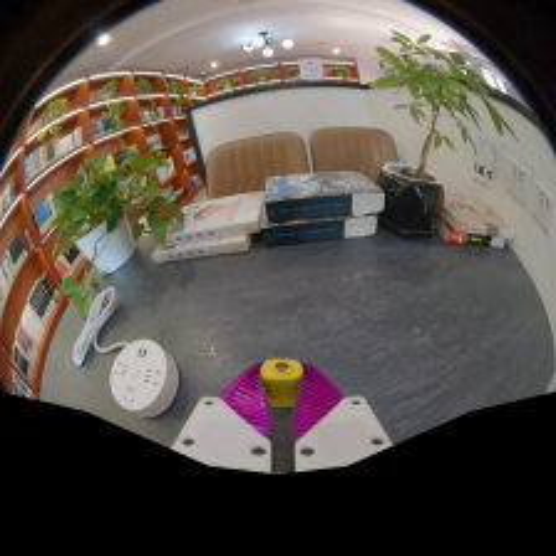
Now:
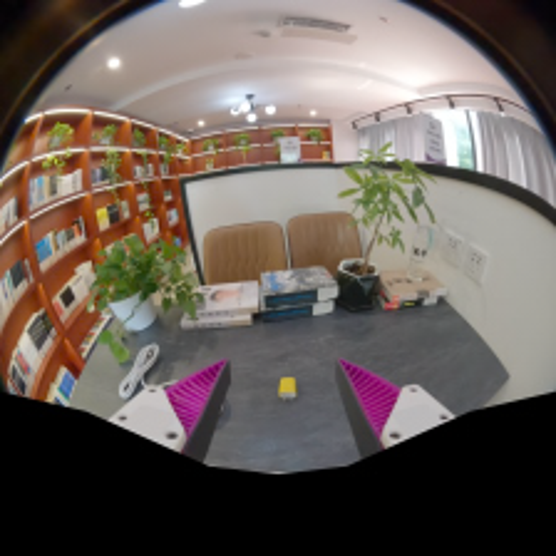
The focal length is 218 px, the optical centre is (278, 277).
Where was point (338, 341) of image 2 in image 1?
[387, 282]
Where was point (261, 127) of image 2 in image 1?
[281, 64]
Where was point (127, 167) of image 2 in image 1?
[133, 113]
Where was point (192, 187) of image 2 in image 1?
[199, 113]
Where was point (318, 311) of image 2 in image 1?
[353, 231]
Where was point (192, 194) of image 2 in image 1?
[199, 121]
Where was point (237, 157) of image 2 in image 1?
hidden
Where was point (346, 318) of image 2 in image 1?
[395, 246]
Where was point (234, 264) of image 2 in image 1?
[243, 183]
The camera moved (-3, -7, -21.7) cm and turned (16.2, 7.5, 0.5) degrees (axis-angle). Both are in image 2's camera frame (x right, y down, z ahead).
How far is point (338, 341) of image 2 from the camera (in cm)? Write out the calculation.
Same point in image 1: (387, 282)
Lens distortion: too large to triangulate
Depth ≈ 50.6 cm
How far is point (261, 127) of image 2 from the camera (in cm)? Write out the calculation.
Same point in image 1: (281, 64)
Lens distortion: too large to triangulate
Depth ≈ 387.6 cm
